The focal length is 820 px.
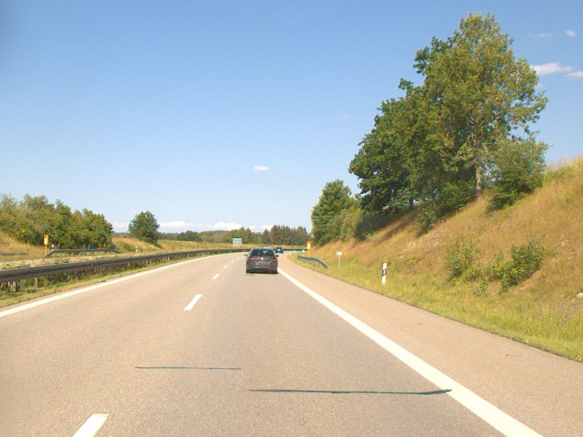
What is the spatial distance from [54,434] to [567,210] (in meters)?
29.3

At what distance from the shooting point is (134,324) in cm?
1493

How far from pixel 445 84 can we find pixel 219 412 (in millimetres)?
45329

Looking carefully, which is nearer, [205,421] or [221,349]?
[205,421]

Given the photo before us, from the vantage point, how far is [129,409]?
24.5 ft

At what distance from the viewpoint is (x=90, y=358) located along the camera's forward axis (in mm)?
10636

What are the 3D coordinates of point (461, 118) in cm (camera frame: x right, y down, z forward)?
(1094, -616, 5375)

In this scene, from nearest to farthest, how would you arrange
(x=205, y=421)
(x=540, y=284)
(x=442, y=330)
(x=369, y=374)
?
1. (x=205, y=421)
2. (x=369, y=374)
3. (x=442, y=330)
4. (x=540, y=284)

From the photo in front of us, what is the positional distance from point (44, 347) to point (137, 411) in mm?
4715

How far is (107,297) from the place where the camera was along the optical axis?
2198cm

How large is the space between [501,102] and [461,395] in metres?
43.8

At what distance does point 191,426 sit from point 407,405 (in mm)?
2273

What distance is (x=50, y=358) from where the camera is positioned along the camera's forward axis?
10467 mm

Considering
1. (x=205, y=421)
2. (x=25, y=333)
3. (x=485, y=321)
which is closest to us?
(x=205, y=421)

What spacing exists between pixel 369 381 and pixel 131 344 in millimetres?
4165

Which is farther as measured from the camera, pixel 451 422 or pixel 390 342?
pixel 390 342

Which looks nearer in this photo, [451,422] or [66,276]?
[451,422]

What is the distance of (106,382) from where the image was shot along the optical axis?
345 inches

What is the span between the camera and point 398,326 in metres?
16.1

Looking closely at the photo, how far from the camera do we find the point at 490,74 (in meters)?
51.4

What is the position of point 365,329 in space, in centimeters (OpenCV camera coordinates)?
(136, 196, 1527)

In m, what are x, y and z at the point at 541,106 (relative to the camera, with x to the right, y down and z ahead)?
(15.64, -6.69, 52.41)

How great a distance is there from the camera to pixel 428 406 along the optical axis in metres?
8.04
